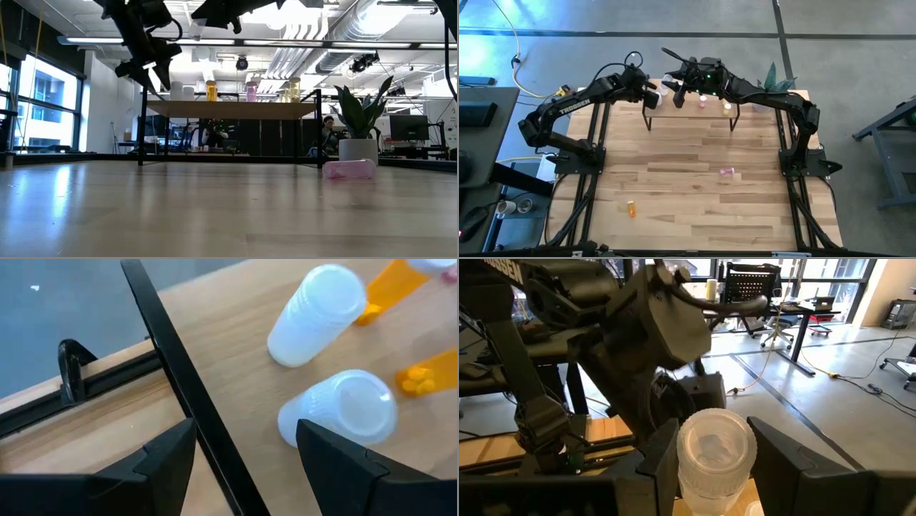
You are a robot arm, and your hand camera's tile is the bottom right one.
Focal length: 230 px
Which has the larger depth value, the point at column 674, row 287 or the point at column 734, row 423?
The point at column 674, row 287.
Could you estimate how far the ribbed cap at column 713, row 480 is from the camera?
0.09 m.
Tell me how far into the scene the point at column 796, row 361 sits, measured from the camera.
3.05 m.
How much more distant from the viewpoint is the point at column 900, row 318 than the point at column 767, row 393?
2.15 m.
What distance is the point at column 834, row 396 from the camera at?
2.39 m.
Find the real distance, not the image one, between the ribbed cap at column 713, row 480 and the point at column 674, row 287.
0.15 m.
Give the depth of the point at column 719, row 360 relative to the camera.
3.02 m.
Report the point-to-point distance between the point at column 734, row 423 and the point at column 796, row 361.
3.27 m.
